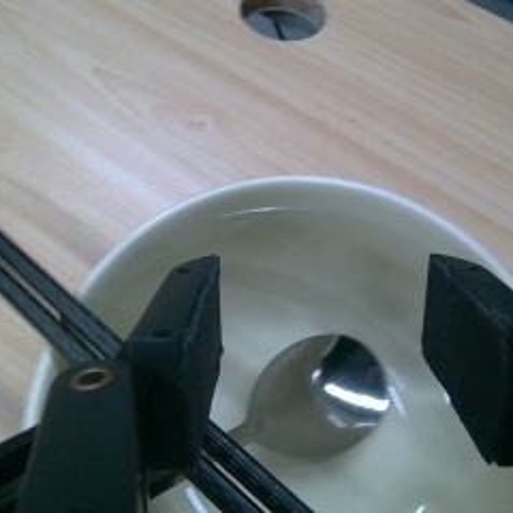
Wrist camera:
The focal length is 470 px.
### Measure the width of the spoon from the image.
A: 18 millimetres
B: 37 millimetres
B

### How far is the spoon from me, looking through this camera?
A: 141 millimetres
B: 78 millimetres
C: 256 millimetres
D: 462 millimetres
A

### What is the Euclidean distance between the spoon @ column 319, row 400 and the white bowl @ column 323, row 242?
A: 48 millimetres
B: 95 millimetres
A

